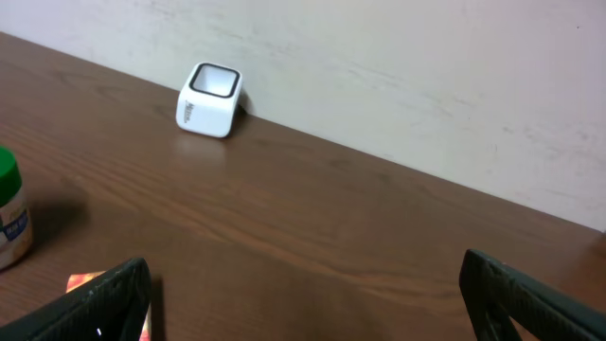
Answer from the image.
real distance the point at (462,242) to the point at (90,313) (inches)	18.6
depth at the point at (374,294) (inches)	12.5
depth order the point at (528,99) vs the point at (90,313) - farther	point at (528,99)
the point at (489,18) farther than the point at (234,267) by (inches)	7.4
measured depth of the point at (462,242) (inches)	17.4
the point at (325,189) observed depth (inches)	18.2
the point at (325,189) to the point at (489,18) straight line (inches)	15.0
